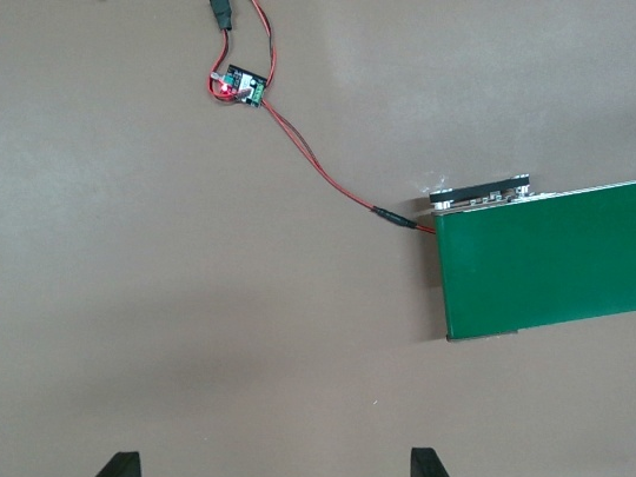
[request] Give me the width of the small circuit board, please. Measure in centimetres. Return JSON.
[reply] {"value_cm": 3.4}
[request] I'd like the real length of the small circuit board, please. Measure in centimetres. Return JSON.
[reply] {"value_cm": 5.0}
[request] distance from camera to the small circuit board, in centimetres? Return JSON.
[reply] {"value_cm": 54.3}
